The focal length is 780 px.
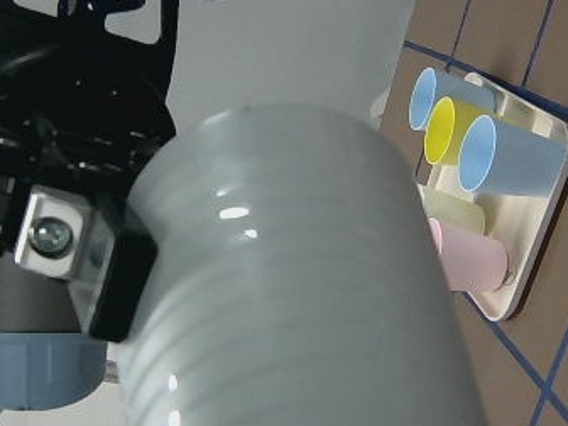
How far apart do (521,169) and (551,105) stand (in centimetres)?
10.7

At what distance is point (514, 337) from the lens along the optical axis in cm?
80.2

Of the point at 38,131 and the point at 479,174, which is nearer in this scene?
the point at 38,131

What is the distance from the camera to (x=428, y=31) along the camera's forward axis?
1.217 metres

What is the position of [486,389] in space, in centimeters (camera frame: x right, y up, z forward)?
(21.3, -18.7, 83.9)

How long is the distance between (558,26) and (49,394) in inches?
28.09

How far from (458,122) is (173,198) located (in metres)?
0.725

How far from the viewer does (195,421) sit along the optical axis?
0.124 metres

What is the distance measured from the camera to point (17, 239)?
16.5 centimetres

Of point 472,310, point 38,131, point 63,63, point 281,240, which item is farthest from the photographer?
point 472,310

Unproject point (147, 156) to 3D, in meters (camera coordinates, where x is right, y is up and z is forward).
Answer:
(-0.036, 0.015, 0.205)

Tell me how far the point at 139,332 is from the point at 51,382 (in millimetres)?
145

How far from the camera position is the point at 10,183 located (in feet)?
0.542

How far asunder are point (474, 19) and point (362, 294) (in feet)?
3.230

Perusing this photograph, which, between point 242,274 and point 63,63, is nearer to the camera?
point 242,274

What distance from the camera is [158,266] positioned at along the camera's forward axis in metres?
0.147

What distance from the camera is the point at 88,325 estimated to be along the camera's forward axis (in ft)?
0.453

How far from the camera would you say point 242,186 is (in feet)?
0.501

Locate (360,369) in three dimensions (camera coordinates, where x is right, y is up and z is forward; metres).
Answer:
(0.012, -0.025, 0.125)

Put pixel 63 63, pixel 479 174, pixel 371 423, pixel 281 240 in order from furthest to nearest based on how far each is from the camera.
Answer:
pixel 479 174
pixel 63 63
pixel 281 240
pixel 371 423

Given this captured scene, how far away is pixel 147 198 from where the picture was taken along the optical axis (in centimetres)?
16.2

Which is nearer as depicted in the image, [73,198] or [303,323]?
[303,323]
